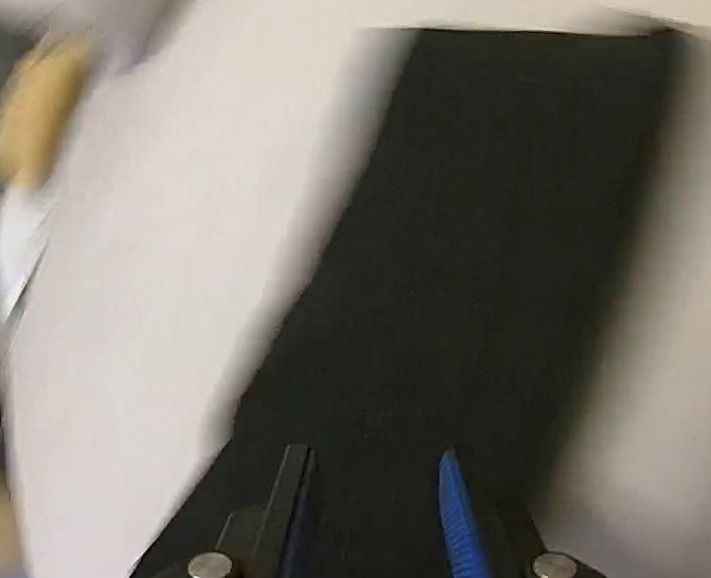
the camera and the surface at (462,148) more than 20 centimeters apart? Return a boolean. true
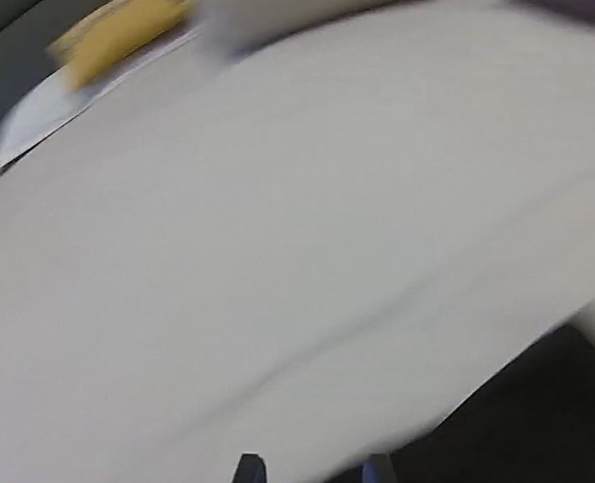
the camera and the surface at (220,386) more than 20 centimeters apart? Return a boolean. true
